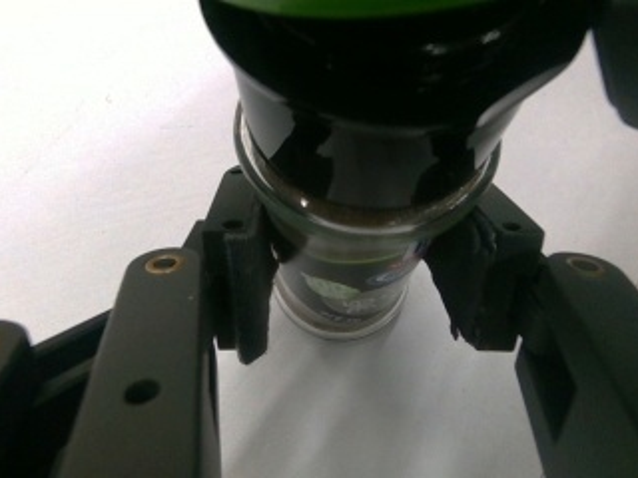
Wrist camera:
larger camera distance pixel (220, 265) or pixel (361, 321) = pixel (361, 321)
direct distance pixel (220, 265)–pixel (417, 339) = 85 mm
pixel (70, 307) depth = 135 mm
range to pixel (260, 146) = 57 mm
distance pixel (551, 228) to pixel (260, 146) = 126 mm
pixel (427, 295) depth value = 136 mm
